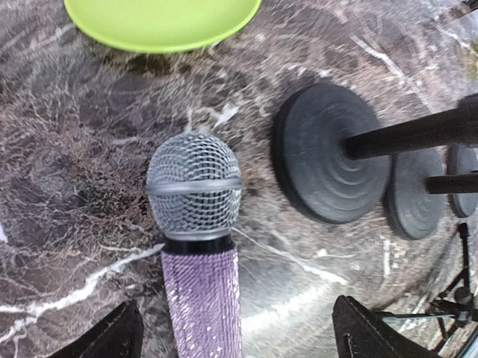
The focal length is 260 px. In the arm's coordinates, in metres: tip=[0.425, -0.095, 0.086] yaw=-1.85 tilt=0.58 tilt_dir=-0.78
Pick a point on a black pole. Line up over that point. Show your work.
Black pole: pixel (445, 186)
Where the gripper would land: (222, 294)
Error right in the image ≈ 0.204 m
Error up in the image ≈ 0.052 m
Image right, in the arm's axes = (cos(yaw), sin(yaw)) = (cos(-1.85), sin(-1.85)) = (-0.276, -0.961)
Image up, in the arm's axes = (-sin(yaw), cos(yaw)) = (0.961, -0.276)
Move = error right · image right + error up · image up = 0.204 · (-0.276, -0.961) + 0.052 · (0.961, -0.276) = (-0.006, -0.210) m
Goal = tip + move = (0.425, -0.095) + (-0.006, -0.210) = (0.419, -0.305) m
Distance to move = √((-0.006)² + (-0.210)²) = 0.210 m
Already lined up (within 0.02 m)? 0.210 ≥ 0.02, so no
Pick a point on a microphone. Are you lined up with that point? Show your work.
Microphone: pixel (193, 180)
Where the gripper would land: (222, 294)
Error right in the image ≈ -0.014 m
Error up in the image ≈ 0.055 m
Image right, in the arm's axes = (cos(yaw), sin(yaw)) = (cos(-1.85), sin(-1.85)) = (-0.276, -0.961)
Image up, in the arm's axes = (-sin(yaw), cos(yaw)) = (0.961, -0.276)
Move = error right · image right + error up · image up = -0.014 · (-0.276, -0.961) + 0.055 · (0.961, -0.276) = (0.057, -0.002) m
Goal = tip + move = (0.425, -0.095) + (0.057, -0.002) = (0.482, -0.097) m
Distance to move = √(0.057² + (-0.002)²) = 0.057 m
Lined up (within 0.02 m)? 0.057 ≥ 0.02, so no
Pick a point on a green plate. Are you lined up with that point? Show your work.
Green plate: pixel (146, 26)
Where the gripper would land: (222, 294)
Error right in the image ≈ -0.044 m
Error up in the image ≈ 0.164 m
Image right, in the arm's axes = (cos(yaw), sin(yaw)) = (cos(-1.85), sin(-1.85)) = (-0.276, -0.961)
Image up, in the arm's axes = (-sin(yaw), cos(yaw)) = (0.961, -0.276)
Move = error right · image right + error up · image up = -0.044 · (-0.276, -0.961) + 0.164 · (0.961, -0.276) = (0.170, -0.003) m
Goal = tip + move = (0.425, -0.095) + (0.170, -0.003) = (0.595, -0.098) m
Distance to move = √(0.170² + (-0.003)²) = 0.170 m
Lined up (within 0.02 m)? 0.170 ≥ 0.02, so no
